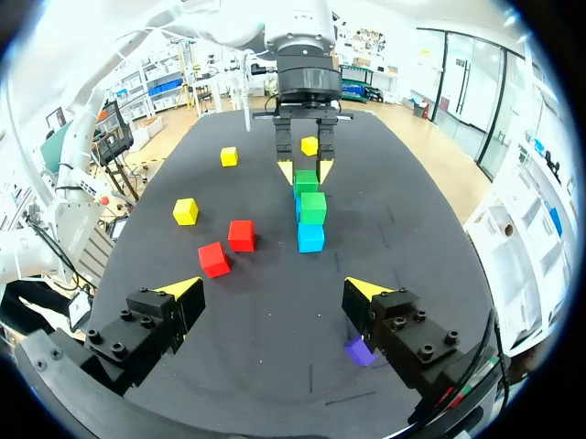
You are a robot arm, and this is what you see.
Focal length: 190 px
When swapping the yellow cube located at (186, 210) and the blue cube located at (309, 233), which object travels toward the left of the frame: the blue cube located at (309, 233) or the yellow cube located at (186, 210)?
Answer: the blue cube
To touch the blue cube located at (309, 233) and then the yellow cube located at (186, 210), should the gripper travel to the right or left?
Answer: left
